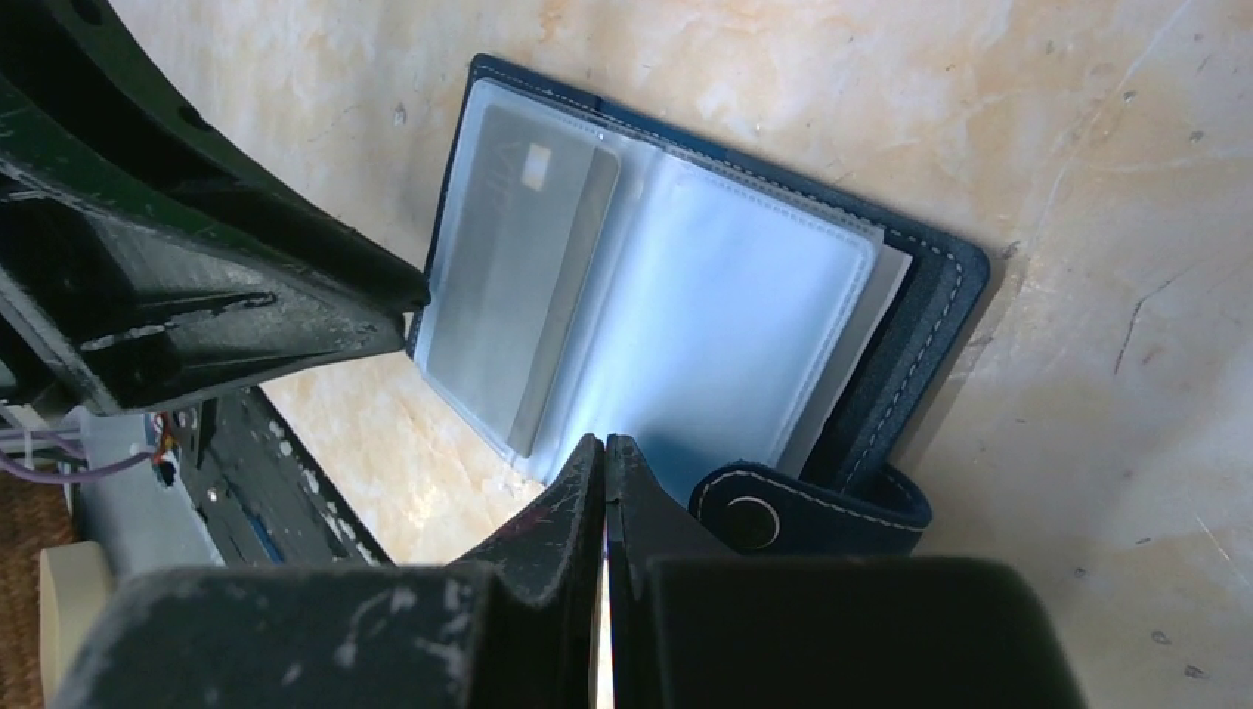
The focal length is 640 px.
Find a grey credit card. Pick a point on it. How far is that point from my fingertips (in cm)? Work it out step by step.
Where the fingertips would meet: pixel (609, 447), depth ≈ 14.9 cm
Grey credit card: pixel (541, 169), depth ≈ 16.7 cm
Forward = object depth - fingertip depth = 16.7 - 14.9 = 1.8 cm
Right of the fingertips ≈ -1.8 cm
Down from the fingertips ≈ -7.0 cm
Distance = √(forward² + right² + down²) = √(1.8² + (-1.8)² + (-7.0)²) = 7.4 cm
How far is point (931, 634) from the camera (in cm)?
3.2
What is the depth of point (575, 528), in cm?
9.0
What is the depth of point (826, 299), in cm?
11.9
